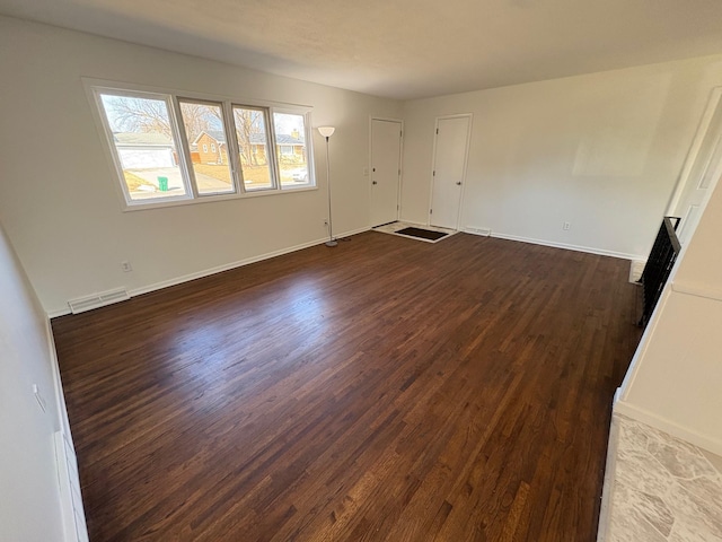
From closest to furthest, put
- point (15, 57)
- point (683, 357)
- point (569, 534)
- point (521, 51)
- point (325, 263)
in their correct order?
point (569, 534) < point (683, 357) < point (15, 57) < point (521, 51) < point (325, 263)

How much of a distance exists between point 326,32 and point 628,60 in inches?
138

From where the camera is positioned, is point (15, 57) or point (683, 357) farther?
point (15, 57)

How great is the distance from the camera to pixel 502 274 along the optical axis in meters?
3.81

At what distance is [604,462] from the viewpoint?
1495 mm

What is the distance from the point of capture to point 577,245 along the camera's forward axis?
4.66 meters

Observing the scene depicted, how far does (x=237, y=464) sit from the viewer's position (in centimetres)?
151

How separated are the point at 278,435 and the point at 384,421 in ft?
2.02

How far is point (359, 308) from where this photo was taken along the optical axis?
299 cm

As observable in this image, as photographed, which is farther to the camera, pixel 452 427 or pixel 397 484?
pixel 452 427

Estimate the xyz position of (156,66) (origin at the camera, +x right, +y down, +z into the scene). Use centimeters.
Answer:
(-205, -205, 293)

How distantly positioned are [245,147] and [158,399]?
314 centimetres

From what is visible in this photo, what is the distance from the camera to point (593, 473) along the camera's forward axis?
4.75ft

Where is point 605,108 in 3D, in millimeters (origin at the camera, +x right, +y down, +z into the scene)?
(3313, -2196, 3971)

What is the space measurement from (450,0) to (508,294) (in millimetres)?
2696

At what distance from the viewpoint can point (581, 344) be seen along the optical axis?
2426 mm

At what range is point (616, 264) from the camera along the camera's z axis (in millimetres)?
4109

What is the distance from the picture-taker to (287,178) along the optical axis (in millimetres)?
4430

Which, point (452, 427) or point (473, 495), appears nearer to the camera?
point (473, 495)

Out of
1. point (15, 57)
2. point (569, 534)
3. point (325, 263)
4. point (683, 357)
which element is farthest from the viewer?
point (325, 263)

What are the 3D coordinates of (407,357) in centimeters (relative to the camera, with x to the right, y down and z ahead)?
(37, 67, 228)

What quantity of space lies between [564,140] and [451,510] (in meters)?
5.03

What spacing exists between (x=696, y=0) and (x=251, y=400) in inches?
159
